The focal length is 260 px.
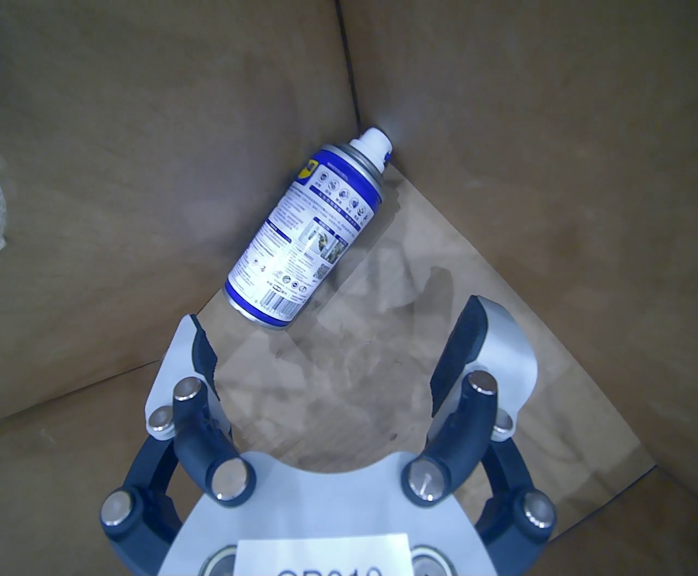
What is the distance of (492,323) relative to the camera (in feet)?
0.271

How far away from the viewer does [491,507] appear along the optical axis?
0.067 meters

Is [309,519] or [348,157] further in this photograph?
[348,157]

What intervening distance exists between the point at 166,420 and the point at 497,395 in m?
0.091

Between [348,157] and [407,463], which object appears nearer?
[407,463]

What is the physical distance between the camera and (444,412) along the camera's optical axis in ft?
0.239

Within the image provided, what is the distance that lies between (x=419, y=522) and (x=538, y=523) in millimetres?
31

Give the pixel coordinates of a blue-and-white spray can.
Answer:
[304, 234]

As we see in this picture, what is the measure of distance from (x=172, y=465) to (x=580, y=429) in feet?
0.718

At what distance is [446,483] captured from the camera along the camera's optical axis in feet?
0.186

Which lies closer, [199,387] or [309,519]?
[309,519]

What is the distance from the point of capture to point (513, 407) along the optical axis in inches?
2.75

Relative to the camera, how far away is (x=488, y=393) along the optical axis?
68mm

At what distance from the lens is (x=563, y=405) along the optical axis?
0.159m

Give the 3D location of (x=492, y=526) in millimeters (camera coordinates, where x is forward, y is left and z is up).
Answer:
(61, -37, -58)

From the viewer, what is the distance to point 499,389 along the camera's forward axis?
7.2 centimetres

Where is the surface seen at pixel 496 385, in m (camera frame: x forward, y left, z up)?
(0.069, -0.041, -0.026)
